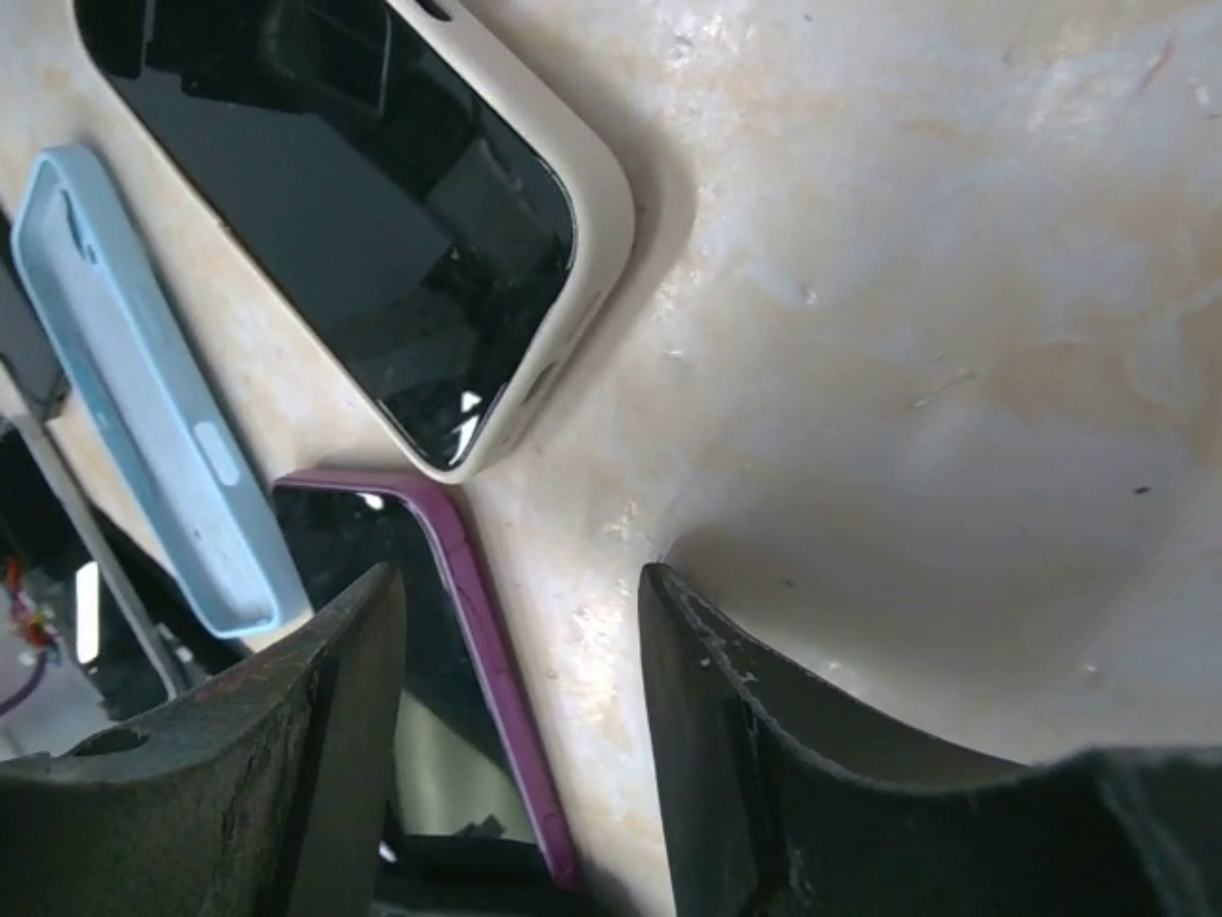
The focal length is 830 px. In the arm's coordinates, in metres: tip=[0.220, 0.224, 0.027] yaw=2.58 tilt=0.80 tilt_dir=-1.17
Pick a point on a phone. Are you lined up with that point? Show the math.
Phone: at (413, 186)
Going straight down, the gripper lands at: (581, 541)
Error right in the picture ≈ -0.024 m
Error up in the picture ≈ 0.065 m
Picture right, in the arm's axes = (cos(yaw), sin(yaw)) = (cos(2.58), sin(2.58)) = (-0.846, 0.533)
Picture up, in the arm's axes = (-sin(yaw), cos(yaw)) = (-0.533, -0.846)
Move = error right × picture right + error up × picture up = -0.024 × (-0.846, 0.533) + 0.065 × (-0.533, -0.846) = (-0.014, -0.068) m
New position = tip + move = (0.220, 0.224) + (-0.014, -0.068) = (0.206, 0.156) m
Length of the move = √((-0.014)² + (-0.068)²) = 0.069 m
Lined up (within 0.02 m)? 0.069 ≥ 0.02, so no
